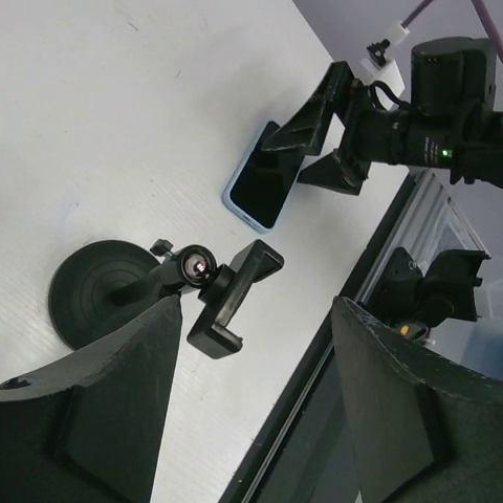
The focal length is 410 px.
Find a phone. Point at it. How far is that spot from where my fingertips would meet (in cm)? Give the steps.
Where the fingertips would meet: pixel (255, 305), depth ≈ 14.9 cm
Phone: pixel (256, 193), depth ≈ 49.9 cm
Ahead = object depth - fingertip depth = 49.9 - 14.9 = 35.0 cm
Right of the fingertips ≈ -0.3 cm
Down from the fingertips ≈ -9.5 cm
Straight-line distance = √(ahead² + right² + down²) = √(35.0² + (-0.3)² + (-9.5)²) = 36.3 cm
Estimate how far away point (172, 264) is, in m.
0.245
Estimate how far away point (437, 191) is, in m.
0.769
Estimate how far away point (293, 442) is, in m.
0.468
